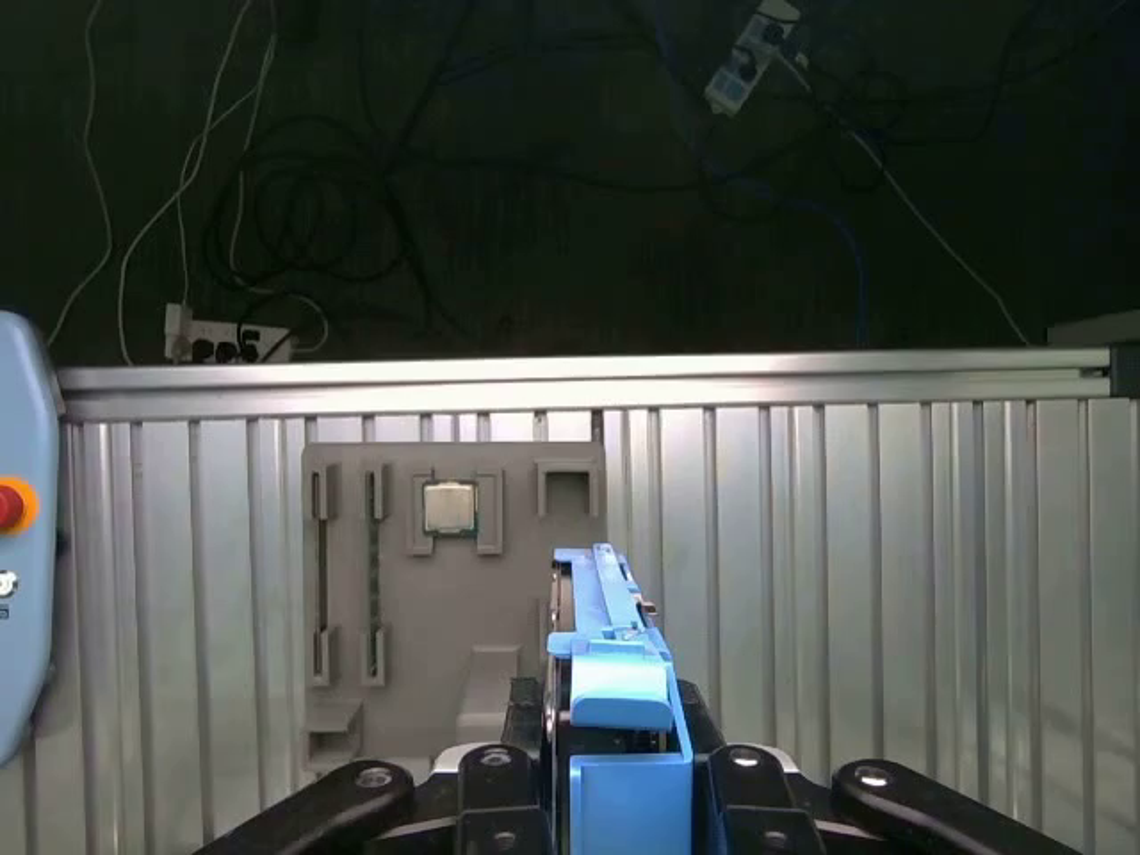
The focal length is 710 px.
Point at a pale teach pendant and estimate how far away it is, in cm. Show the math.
Location: (15, 535)
Endpoints: (30, 326), (30, 722)
Size in pixels = 722 - 326 = 396 px
Real size ~ 25.6 cm
Depth = focal length * real size / size in pixels = 710 * 25.6 / 396 = 45.9 cm
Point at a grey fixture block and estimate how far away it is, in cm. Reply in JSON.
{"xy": [453, 617], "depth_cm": 48.2}
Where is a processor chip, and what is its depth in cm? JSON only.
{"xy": [449, 506], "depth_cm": 47.1}
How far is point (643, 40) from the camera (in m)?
1.32
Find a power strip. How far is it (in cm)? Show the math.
Location: (209, 330)
Endpoints: (164, 333), (291, 333)
Size in pixels = 291 - 164 = 127 px
Real size ~ 22.1 cm
Depth = focal length * real size / size in pixels = 710 * 22.1 / 127 = 123.6 cm
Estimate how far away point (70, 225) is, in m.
1.29
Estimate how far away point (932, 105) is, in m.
1.35
